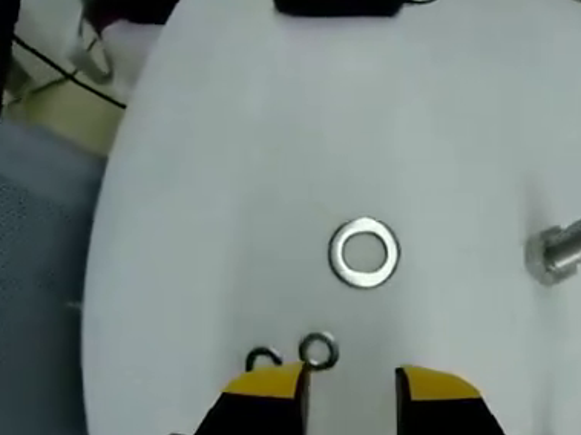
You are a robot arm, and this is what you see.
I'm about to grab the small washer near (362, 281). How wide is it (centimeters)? 3.4 cm
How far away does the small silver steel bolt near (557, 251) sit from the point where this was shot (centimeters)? 13.3 cm
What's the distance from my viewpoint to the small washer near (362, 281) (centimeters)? 15.4 cm
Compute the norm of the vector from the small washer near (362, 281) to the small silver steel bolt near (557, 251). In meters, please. 0.098 m
